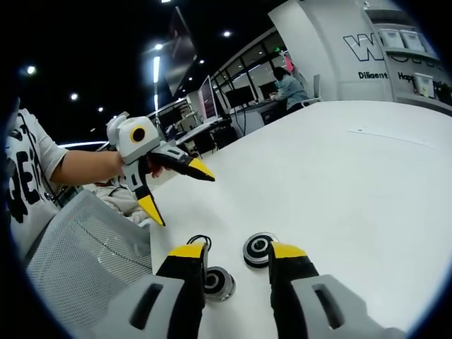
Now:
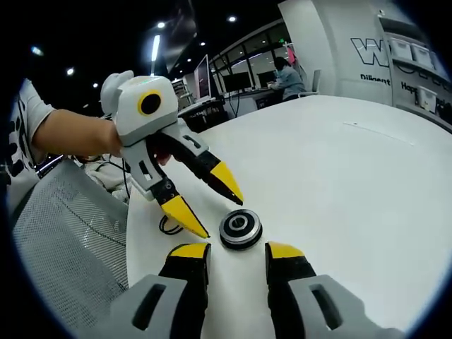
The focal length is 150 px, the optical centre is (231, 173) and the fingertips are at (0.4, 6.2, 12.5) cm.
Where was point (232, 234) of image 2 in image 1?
[254, 255]
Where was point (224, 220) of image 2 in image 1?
[247, 243]
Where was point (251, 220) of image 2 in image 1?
[270, 241]
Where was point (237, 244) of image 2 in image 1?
[259, 263]
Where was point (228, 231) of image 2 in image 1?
[251, 252]
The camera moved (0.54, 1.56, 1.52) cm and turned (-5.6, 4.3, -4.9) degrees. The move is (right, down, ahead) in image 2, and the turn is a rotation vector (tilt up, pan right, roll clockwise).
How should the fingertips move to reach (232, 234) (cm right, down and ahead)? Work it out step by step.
Match in image 1: (254, 255)
Lens distortion: too large to triangulate
Depth by eye ≈ 13.4 cm
Right of the camera ≈ 0.0 cm
Down from the camera ≈ 5.8 cm
From the fingertips = (right, down, depth) - fingertips = (0.0, 5.8, 13.4) - (0.4, 6.2, 12.5) = (-0.4, -0.4, 0.9) cm
Is that point where the fingertips would close? maybe
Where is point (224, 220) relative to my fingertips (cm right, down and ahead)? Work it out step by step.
Match in image 1: (247, 243)
Lens distortion: small
Corrected for the turn = (247, 243) rotated by (5.6, -4.3, 4.9) degrees = (230, 226)
Disparity in x = 230 - 224 = 6 px, too small to triangulate
Depth by eye ≈ 15.0 cm
Right of the camera ≈ -0.7 cm
Down from the camera ≈ 4.9 cm
From the fingertips = (right, down, depth) - fingertips = (-0.7, 4.9, 15.0) - (0.4, 6.2, 12.5) = (-1.1, -1.3, 2.5) cm
Is that point where the fingertips would close? no
